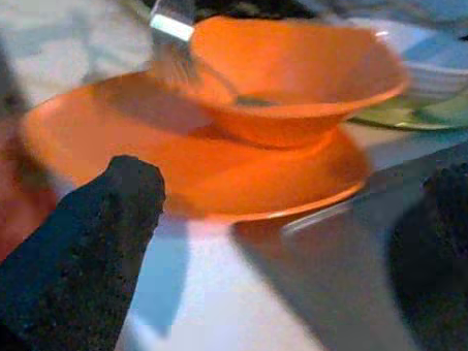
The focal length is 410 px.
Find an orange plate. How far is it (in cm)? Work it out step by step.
Position in the image: (221, 179)
Endpoints: (35, 108), (345, 198)
Apparent size = √((345 − 35)² + (198 − 108)²) = 323 px
True size ≈ 21.2 cm
Distance from the camera = focal length × true size / apparent size = 410 × 21.2 / 323 = 26.9 cm
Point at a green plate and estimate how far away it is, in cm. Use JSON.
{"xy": [462, 112], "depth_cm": 41.1}
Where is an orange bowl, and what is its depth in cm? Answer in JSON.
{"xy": [278, 86], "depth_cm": 36.4}
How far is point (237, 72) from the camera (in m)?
0.363
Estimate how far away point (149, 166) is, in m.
0.095
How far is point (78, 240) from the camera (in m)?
0.065
